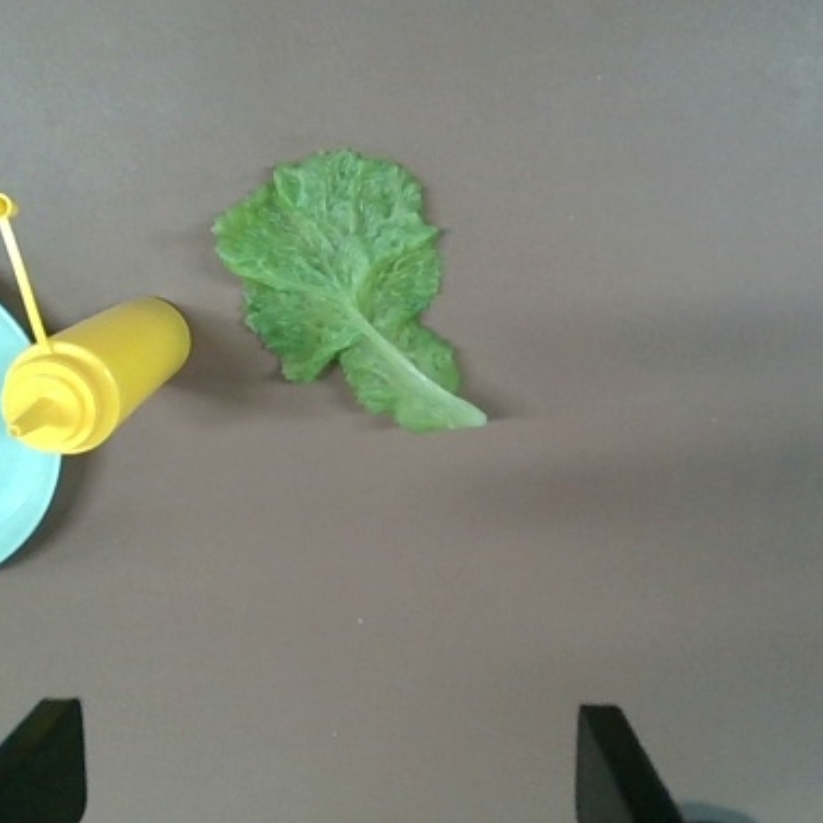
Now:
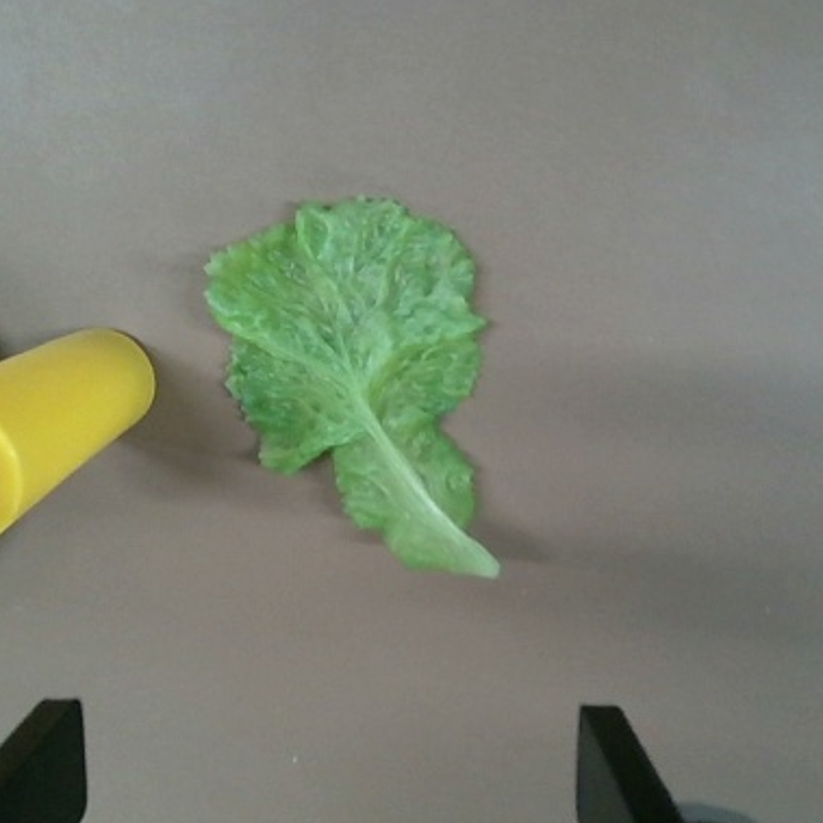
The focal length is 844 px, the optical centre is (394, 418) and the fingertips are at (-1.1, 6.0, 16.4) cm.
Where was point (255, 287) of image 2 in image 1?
[253, 239]
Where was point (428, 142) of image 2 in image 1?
[364, 97]
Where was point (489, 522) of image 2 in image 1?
[474, 388]
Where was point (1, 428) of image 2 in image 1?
[97, 357]
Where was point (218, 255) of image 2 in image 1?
[219, 219]
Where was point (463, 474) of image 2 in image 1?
[445, 354]
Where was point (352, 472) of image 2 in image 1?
[358, 368]
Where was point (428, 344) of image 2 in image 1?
[397, 255]
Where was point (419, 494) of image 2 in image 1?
[412, 372]
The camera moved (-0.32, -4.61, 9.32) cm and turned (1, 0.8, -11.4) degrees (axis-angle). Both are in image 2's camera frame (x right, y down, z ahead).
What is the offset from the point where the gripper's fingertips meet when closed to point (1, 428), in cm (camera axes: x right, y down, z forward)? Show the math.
Match in image 1: (97, 357)
Lens distortion: small
Corrected for the turn = (97, 357) rotated by (-1, -0.8, 11.4) degrees = (101, 313)
Disparity in y = 313 - 428 = -115 px
Pixels from centre = 313 - 418 = -105 px
Depth = (focal length * move down - pixels from centre * move ahead) / disparity = (844 * (-4.61) - (-105) * 9.32) / (-115) = (-3890.84 - (-978.6)) / (-115) = -2912.24 / (-115) = 25.3 cm
Right of the camera = (x - centre x) * depth / focal length = (1 - 394) * 25.3 / 844 = -11.8 cm
Down from the camera = (y - centre y) * depth / focal length = (428 - 418) * 25.3 / 844 = 0.3 cm
Offset = (right, down, depth) - fingertips = (-11.8, 0.3, 25.3) - (-1.1, 6.0, 16.4) = (-10.7, -5.7, 8.9) cm
Between the fingers? no
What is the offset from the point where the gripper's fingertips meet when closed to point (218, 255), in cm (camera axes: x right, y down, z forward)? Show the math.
Match in image 1: (219, 219)
Lens distortion: small
Corrected for the turn = (219, 219) rotated by (-1, -0.8, 11.4) degrees = (249, 202)
Disparity in y = 202 - 255 = -53 px
Pixels from centre = 202 - 418 = -216 px
Depth = (focal length * move down - pixels from centre * move ahead) / disparity = (844 * (-4.61) - (-216) * 9.32) / (-53) = (-3890.84 - (-2013.12)) / (-53) = -1877.72 / (-53) = 35.4 cm
Right of the camera = (x - centre x) * depth / focal length = (218 - 394) * 35.4 / 844 = -7.4 cm
Down from the camera = (y - centre y) * depth / focal length = (255 - 418) * 35.4 / 844 = -6.8 cm
Offset = (right, down, depth) - fingertips = (-7.4, -6.8, 35.4) - (-1.1, 6.0, 16.4) = (-6.3, -12.8, 19.0) cm
Between the fingers? no
